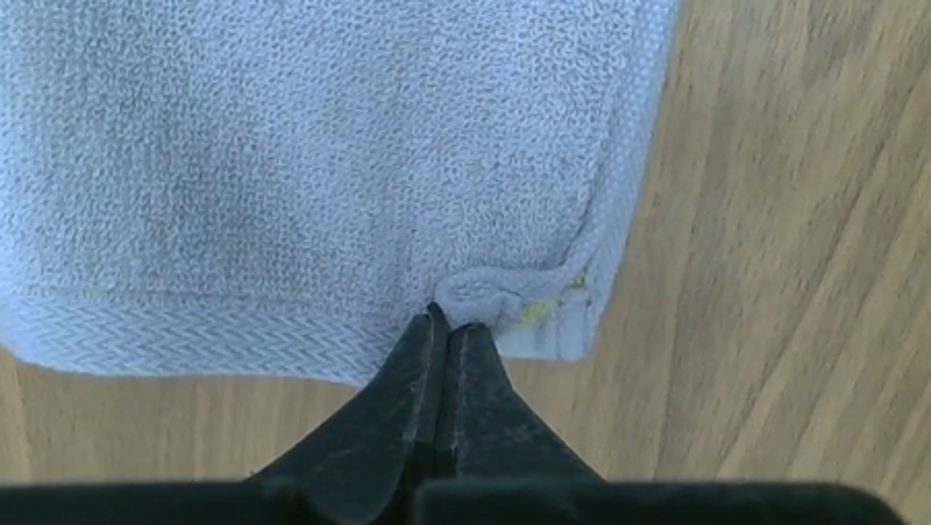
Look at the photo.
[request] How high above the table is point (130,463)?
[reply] 0 mm
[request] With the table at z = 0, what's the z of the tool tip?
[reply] 17 mm
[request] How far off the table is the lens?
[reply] 144 mm
